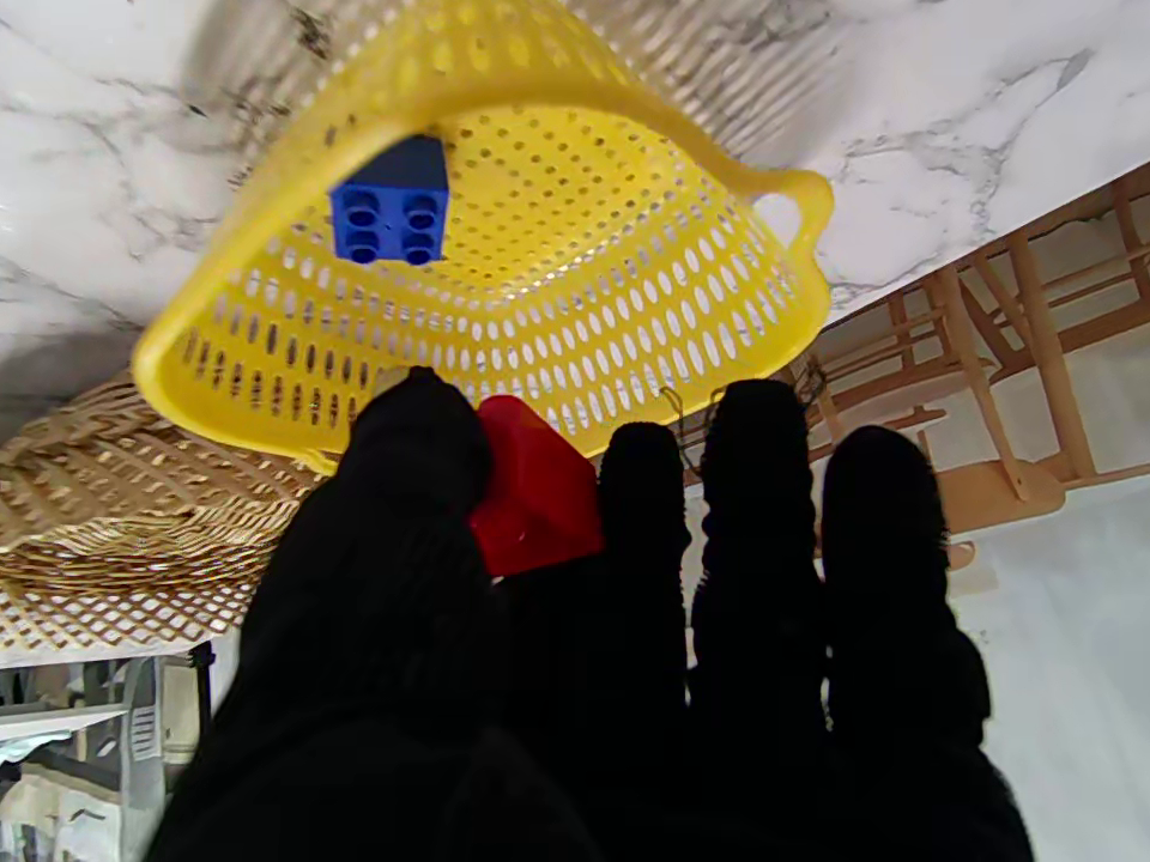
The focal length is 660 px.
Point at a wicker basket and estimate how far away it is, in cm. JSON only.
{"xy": [106, 498], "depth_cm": 23.1}
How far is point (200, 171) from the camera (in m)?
0.19
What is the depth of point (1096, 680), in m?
0.47
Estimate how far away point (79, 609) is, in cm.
42.1
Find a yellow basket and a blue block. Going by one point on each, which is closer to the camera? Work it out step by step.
Yellow basket: at (617, 289), depth: about 25.1 cm
Blue block: at (393, 195), depth: about 17.8 cm
Depths: 17.8 < 25.1
Closer: blue block
